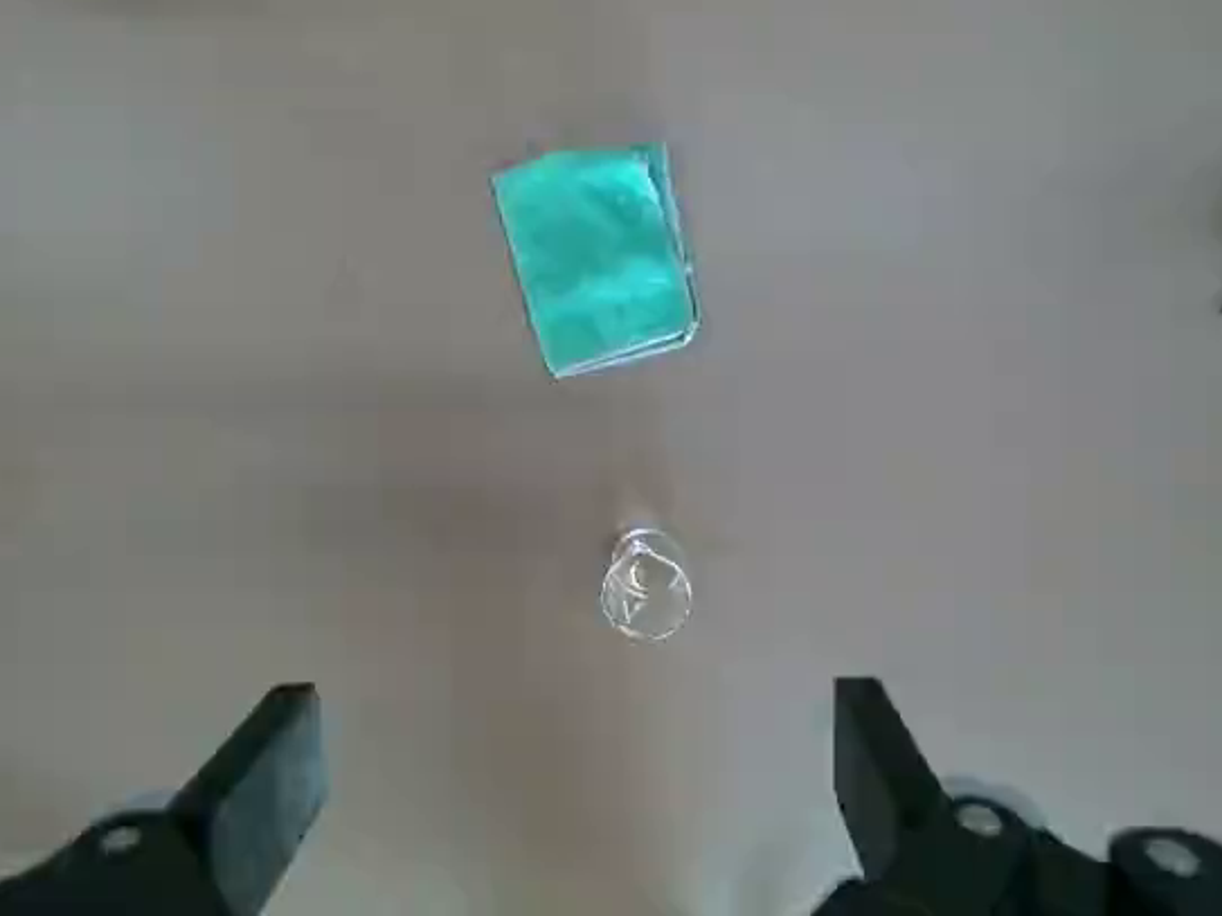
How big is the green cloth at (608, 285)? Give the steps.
True size ≈ 14.6 cm
Opposite edges: (575, 151), (627, 359)
Size in pixels = √((627 - 575)² + (359 - 151)²) = 214 px
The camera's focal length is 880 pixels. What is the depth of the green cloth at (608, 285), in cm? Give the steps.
Depth = focal length × true size / size in pixels = 880 × 14.6 / 214 = 60.0 cm
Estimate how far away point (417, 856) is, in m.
0.678
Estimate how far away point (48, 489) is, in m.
0.646
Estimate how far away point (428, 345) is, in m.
0.626
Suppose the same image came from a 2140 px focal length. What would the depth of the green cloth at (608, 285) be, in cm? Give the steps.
Depth = focal length × true size / size in pixels = 2140 × 14.6 / 214 = 146.0 cm
